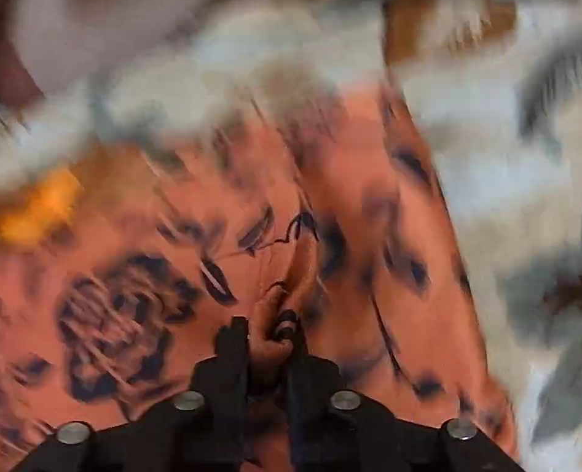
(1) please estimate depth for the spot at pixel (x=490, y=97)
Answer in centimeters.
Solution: 22.0 centimeters.
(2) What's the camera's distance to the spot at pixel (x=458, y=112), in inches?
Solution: 8.6 inches.
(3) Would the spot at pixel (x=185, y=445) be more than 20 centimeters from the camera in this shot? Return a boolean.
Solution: False
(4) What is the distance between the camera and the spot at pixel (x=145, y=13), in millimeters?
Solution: 311 millimeters.
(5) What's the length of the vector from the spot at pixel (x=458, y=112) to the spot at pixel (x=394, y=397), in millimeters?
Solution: 179 millimeters.
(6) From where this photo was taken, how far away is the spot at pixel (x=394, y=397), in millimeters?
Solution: 136 millimeters.
